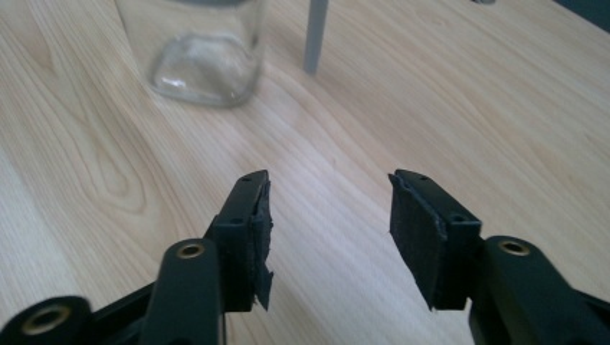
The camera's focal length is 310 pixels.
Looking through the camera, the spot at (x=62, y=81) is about 189 millimetres away.
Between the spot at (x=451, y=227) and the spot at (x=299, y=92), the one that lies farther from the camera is the spot at (x=299, y=92).
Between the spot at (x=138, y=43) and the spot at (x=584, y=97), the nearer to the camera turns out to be the spot at (x=138, y=43).
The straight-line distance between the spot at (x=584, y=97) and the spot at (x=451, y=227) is 310 millimetres.
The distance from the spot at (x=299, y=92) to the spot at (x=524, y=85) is 202 millimetres.
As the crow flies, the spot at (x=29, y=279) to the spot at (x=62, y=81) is 120 millimetres.
